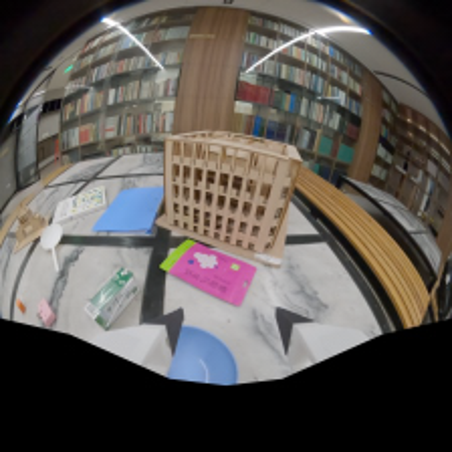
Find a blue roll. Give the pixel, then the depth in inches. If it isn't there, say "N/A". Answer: N/A
Point to the curved wooden bench, then give the depth in inches. If it isn't there, say "N/A". Answer: x=368, y=243, 28 in
Tell me the distance from the viewpoint to the green-and-white carton. No need to be exact. If it isn't there, say "N/A". Answer: Around 10 in
Sanity check: how long is the pink package at x=214, y=271 really? No need to be exact. If it isn't there, say "N/A". Answer: Around 8 in
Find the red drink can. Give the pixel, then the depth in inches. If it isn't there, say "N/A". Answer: N/A
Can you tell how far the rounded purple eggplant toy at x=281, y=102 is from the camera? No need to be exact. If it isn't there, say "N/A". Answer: N/A
